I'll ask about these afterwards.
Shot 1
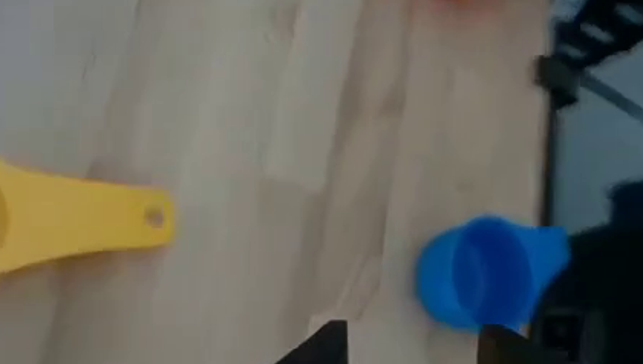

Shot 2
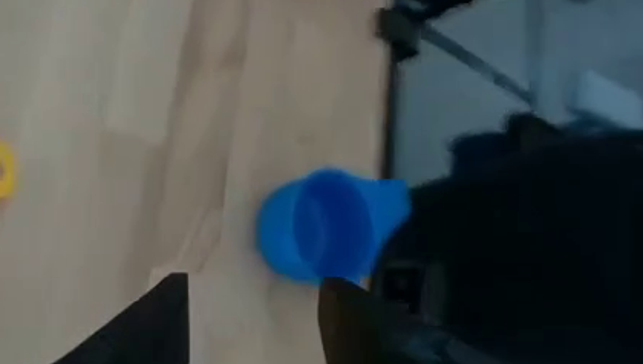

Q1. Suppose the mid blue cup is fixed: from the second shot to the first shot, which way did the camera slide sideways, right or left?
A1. left

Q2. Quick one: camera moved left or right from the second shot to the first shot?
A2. left

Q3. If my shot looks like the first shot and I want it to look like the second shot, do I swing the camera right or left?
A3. right

